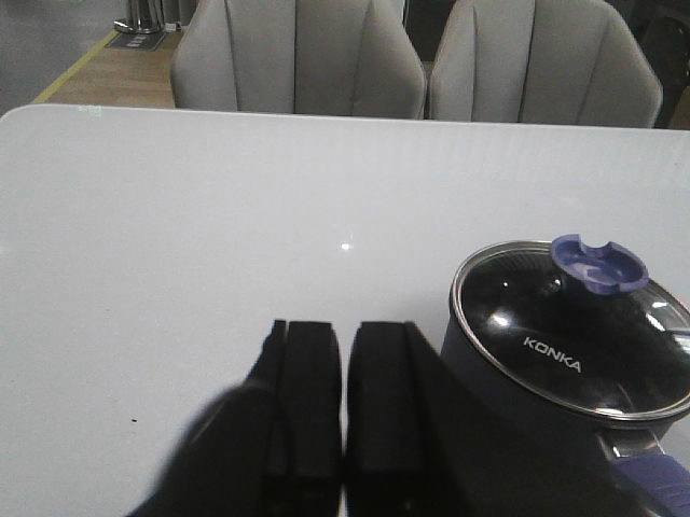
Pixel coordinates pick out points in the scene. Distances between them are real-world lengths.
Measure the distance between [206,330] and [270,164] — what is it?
0.308 meters

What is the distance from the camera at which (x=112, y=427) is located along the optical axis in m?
0.371

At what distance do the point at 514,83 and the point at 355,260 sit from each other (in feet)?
2.573

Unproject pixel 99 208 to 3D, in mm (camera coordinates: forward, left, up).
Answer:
(590, 273, 29)

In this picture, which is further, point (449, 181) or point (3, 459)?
point (449, 181)

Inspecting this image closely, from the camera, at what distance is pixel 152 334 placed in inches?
17.52

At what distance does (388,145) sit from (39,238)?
0.465 metres

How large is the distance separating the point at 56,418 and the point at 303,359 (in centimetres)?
35.3

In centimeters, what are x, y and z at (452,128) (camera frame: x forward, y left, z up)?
(85.0, -17.1, 17.0)

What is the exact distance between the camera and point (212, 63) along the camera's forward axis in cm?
99.2

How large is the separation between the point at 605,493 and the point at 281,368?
0.053 meters

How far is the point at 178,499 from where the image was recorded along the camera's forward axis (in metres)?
0.062

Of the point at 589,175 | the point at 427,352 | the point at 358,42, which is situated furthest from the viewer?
the point at 358,42

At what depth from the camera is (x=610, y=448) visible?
303 mm

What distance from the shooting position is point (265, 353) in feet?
0.327

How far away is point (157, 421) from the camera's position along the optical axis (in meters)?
0.377

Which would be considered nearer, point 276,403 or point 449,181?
point 276,403

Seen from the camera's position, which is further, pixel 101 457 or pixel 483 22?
pixel 483 22

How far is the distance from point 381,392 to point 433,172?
652 millimetres

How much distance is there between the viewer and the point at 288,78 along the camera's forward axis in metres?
1.098

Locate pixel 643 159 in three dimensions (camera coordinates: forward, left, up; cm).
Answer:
(81.0, -45.1, 11.3)

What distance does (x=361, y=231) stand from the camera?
0.595m

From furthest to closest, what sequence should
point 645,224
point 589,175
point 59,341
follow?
point 589,175, point 645,224, point 59,341
